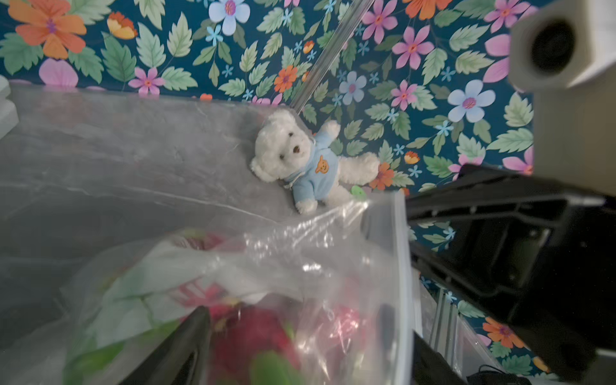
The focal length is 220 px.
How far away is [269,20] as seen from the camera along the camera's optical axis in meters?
0.48

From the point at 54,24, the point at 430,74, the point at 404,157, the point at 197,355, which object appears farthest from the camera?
the point at 404,157

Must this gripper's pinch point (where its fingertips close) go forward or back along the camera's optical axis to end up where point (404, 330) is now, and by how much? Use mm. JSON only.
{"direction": "back", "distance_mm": 20}

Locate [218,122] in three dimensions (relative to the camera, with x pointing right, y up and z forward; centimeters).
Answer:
(-18.1, 15.2, 49.0)

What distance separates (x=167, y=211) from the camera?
31.9 centimetres

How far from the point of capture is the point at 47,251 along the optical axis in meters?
0.23

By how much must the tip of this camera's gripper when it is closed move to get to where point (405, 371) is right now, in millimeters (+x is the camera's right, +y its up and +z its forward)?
(36, -5, -23)

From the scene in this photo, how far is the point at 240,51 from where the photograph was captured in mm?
499

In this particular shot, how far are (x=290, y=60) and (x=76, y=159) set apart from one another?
0.53 metres

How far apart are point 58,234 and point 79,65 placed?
0.27 meters

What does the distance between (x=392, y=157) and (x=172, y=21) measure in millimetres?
601

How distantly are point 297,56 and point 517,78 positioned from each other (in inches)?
24.39

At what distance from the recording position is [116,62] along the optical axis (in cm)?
37.4

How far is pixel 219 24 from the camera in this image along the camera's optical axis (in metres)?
0.43

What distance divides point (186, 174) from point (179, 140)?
7.6 centimetres

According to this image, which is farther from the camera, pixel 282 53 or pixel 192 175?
pixel 282 53

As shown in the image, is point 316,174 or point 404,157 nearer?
point 316,174

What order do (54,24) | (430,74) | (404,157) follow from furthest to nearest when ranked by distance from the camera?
(404,157) → (430,74) → (54,24)

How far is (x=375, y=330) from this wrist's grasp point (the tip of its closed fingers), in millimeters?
38

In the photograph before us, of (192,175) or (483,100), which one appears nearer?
(192,175)

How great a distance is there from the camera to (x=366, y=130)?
677 mm

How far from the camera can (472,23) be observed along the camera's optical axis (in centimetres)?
47.8

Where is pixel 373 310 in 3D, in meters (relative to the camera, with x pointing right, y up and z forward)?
(0.037, -0.053, 0.104)

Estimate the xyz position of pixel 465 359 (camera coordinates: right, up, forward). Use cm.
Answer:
(41.8, -38.6, 53.3)

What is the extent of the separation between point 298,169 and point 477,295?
37.7 cm

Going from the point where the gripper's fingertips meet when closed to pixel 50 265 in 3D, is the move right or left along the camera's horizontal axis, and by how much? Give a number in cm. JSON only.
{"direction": "left", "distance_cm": 25.6}

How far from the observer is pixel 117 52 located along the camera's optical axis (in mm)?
365
